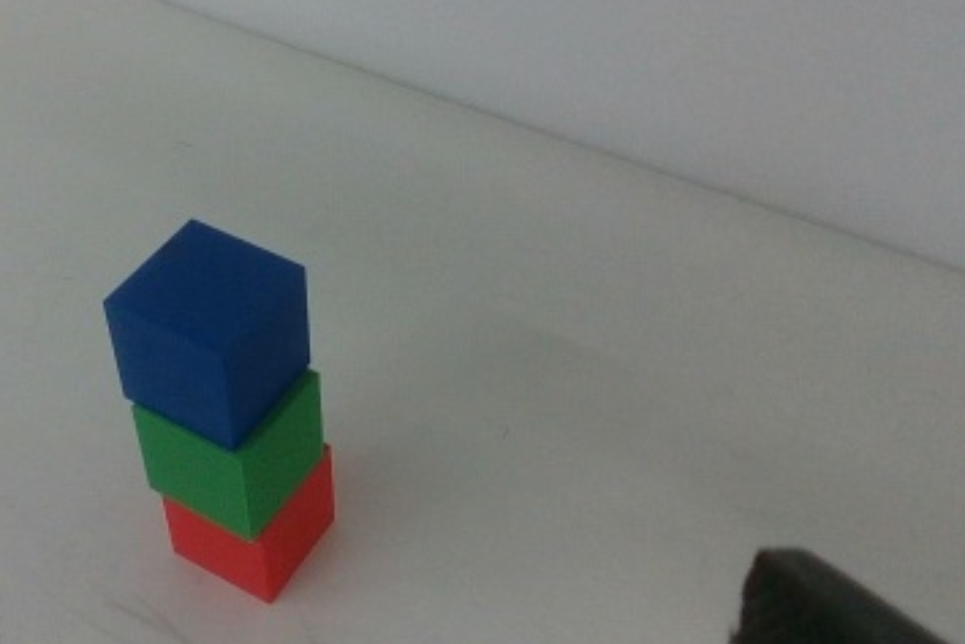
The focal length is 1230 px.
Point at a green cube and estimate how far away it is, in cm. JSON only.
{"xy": [237, 482], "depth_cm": 43.9}
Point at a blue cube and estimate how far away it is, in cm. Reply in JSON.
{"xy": [207, 311], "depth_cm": 41.1}
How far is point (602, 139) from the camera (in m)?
0.692
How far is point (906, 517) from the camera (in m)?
0.527
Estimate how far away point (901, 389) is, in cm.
57.5
